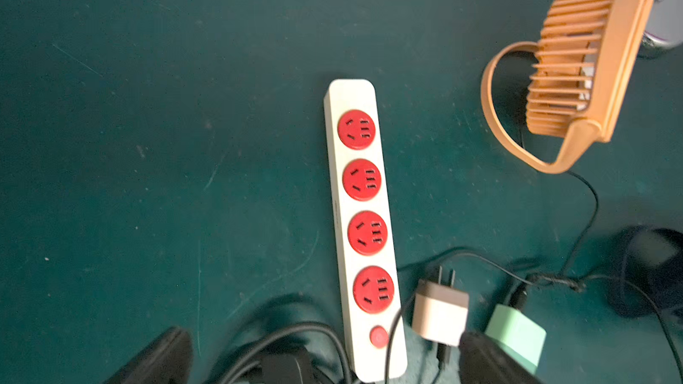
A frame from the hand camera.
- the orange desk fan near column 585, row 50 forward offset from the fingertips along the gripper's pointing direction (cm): 18.4
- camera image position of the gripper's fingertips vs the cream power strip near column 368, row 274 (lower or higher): lower
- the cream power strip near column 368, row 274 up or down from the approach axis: down
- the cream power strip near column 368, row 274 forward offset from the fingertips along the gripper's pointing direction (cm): 12.0
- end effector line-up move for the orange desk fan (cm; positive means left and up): (-20.7, 7.6)
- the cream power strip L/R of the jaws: right
